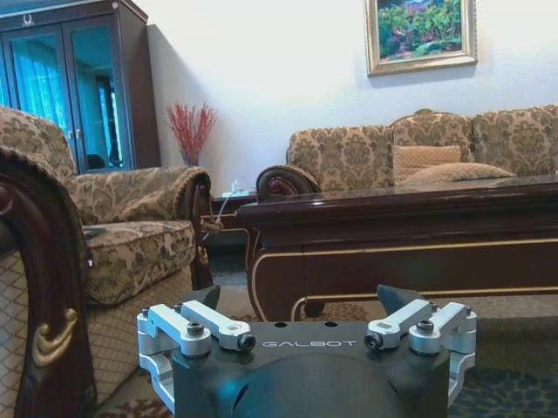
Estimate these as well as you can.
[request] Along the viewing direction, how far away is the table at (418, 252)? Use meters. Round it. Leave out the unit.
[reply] 0.7
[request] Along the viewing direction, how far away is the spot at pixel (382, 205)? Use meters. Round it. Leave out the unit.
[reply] 0.6
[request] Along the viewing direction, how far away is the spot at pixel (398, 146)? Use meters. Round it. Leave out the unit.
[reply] 2.4
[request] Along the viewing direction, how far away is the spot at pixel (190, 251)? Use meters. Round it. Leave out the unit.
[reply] 1.3
